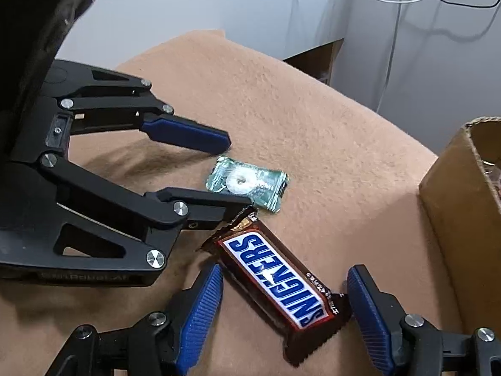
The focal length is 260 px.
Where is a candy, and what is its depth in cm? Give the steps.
Location: (244, 182)
Edges: (212, 169), (283, 194)
Size in the image = sqrt((283 - 212)**2 + (194 - 169)**2) = 75 px
Actual size ~ 4.6 cm
Depth = focal length * actual size / size in the image = 260 * 4.6 / 75 = 15.9 cm
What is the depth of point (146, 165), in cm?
16.3
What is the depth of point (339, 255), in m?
0.14
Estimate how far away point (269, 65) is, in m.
0.23
